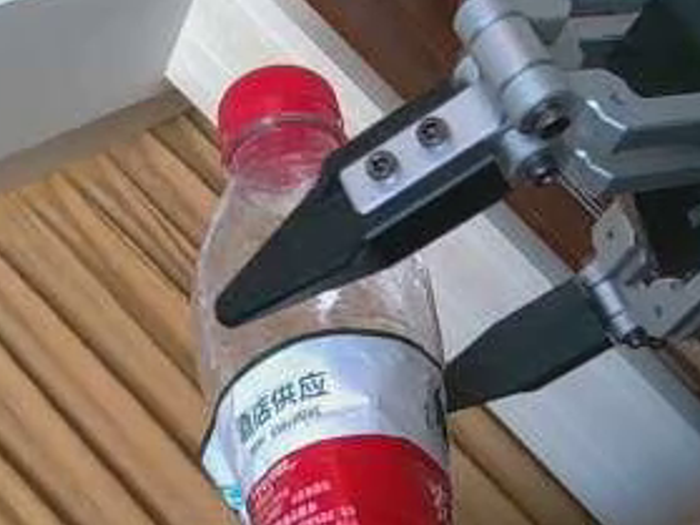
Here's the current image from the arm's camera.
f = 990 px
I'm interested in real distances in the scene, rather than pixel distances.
**Question:** Give me the direct distance from point (528, 493) to point (66, 307).
**Answer:** Close to 5 feet.

**Question:** Would point (528, 493) be farther from the viewpoint than point (126, 473)?
**Answer:** yes

**Question:** What's the z-distance of point (651, 501) from the camera?
**Answer:** Depth: 8 feet.

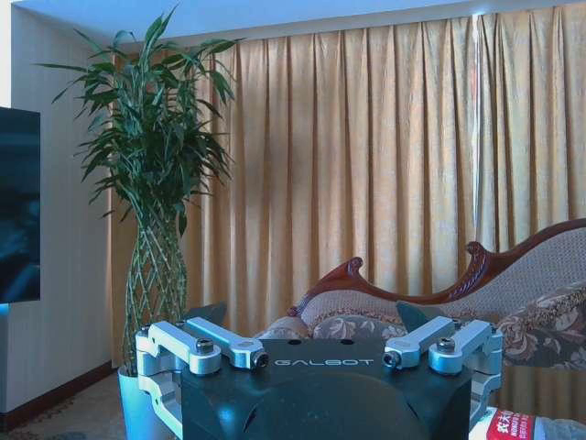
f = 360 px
**Question:** Give me the direct distance from point (505, 125) to point (472, 41).
**Answer:** Close to 2 feet.

**Question:** Would point (507, 161) be farther from the viewpoint than point (524, 330)?
**Answer:** yes

**Question:** What's the z-distance of point (360, 192) from the camera?
**Answer:** Depth: 8 feet.

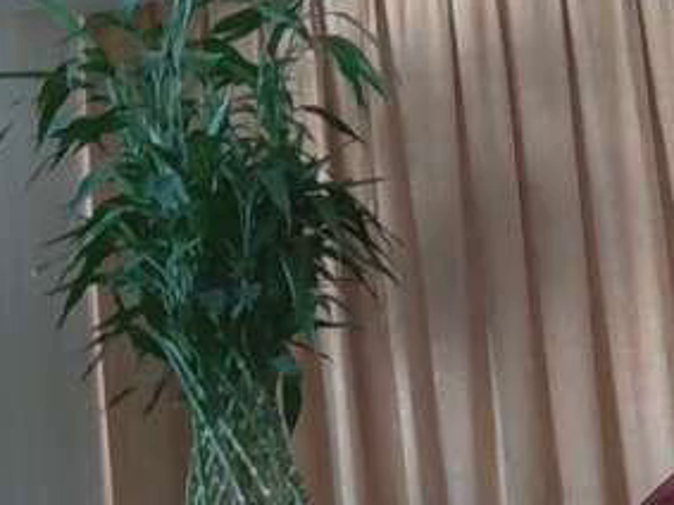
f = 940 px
**Question:** Give me the direct distance from point (584, 196) to point (153, 213).
**Answer:** Close to 4 feet.

**Question:** Would point (439, 225) be farther from the viewpoint than point (153, 213)?
**Answer:** yes

**Question:** What's the z-distance of point (186, 358) from the camera?
**Answer:** Depth: 7 feet.

